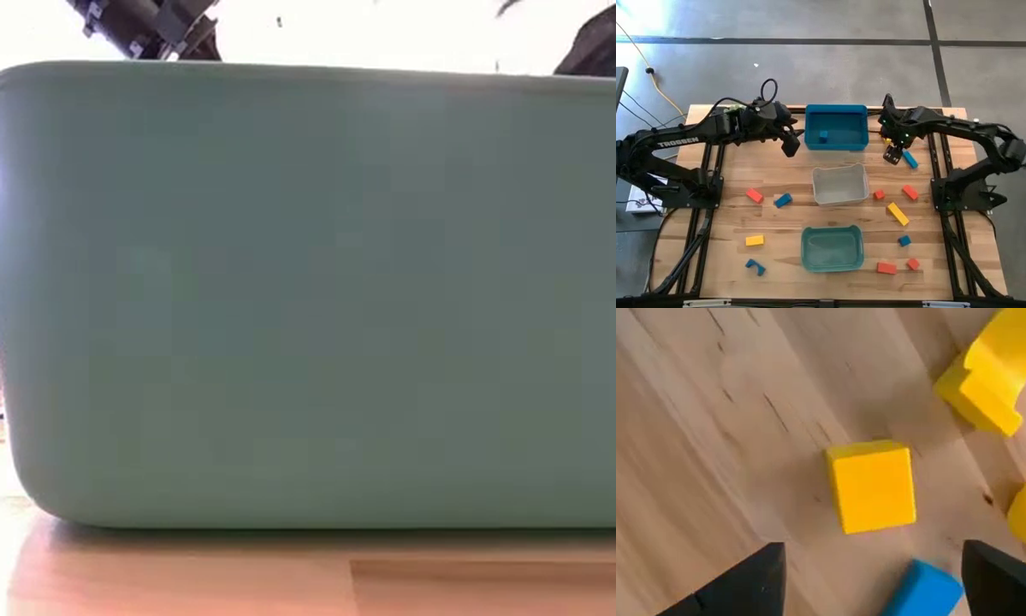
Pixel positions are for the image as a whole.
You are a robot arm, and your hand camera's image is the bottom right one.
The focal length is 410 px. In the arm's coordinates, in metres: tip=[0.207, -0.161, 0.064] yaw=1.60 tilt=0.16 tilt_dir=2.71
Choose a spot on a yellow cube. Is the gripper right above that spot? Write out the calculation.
Yellow cube: pixel (871, 486)
Where the gripper would land: (857, 511)
Error right in the image ≈ 0.005 m
Error up in the image ≈ 0.010 m
Image right, in the arm's axes = (cos(yaw), sin(yaw)) = (cos(1.60), sin(1.60)) = (-0.029, 1.000)
Image up, in the arm's axes = (-sin(yaw), cos(yaw)) = (-1.000, -0.029)
Move = error right × image right + error up × image up = 0.005 × (-0.029, 1.000) + 0.010 × (-1.000, -0.029) = (-0.010, 0.005) m
Target = tip + move = (0.207, -0.161) + (-0.010, 0.005) = (0.197, -0.156) m
Length of the move = √((-0.010)² + 0.005²) = 0.011 m
Lined up (within 0.02 m)? 0.011 < 0.02, so yes
